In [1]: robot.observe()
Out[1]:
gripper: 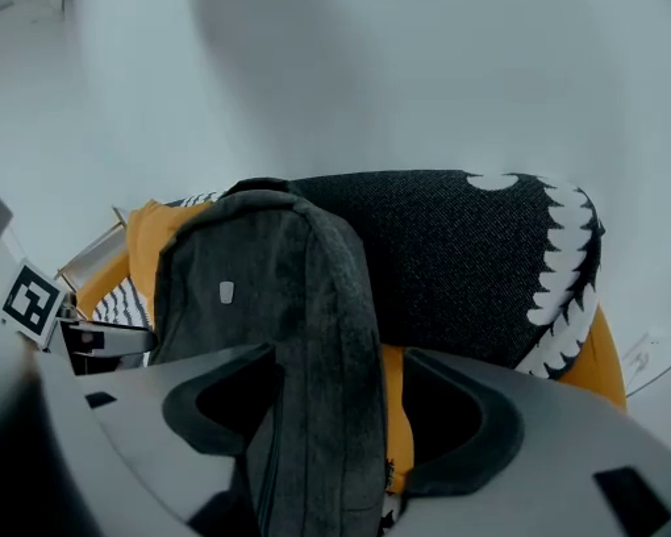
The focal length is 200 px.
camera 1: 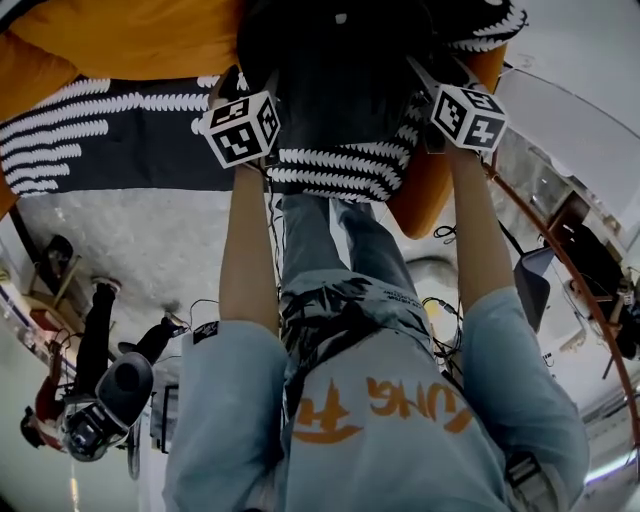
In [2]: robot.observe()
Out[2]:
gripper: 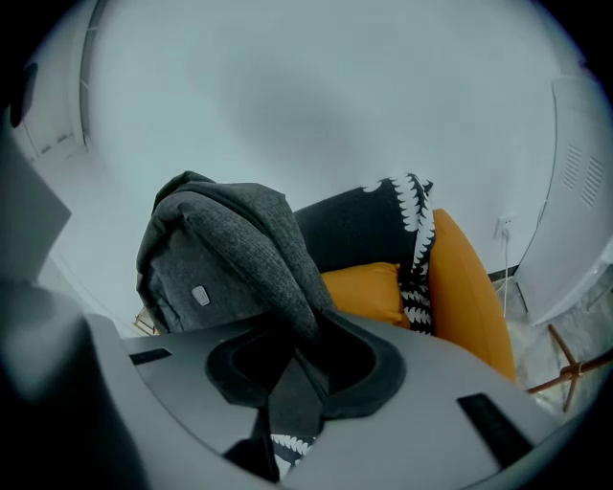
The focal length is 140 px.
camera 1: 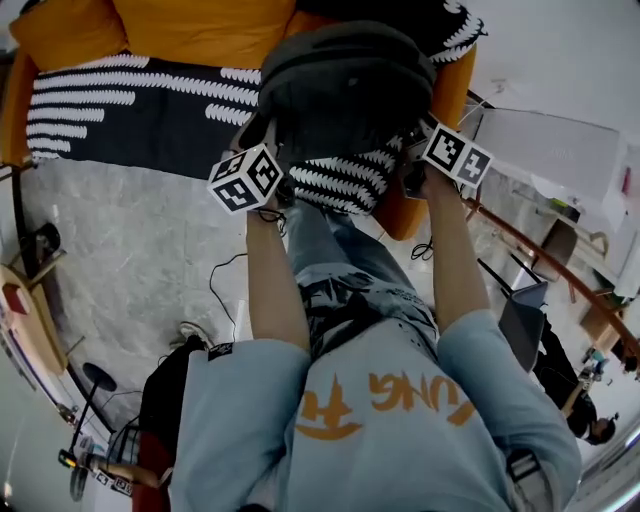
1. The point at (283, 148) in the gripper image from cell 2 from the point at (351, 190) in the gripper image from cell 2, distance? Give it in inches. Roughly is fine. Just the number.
8
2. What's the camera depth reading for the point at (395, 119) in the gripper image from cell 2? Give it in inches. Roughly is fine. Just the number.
9
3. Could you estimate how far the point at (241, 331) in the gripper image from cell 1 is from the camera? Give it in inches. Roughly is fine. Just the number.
7
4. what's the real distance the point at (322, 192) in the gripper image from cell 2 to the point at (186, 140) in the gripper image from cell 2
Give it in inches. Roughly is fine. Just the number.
20
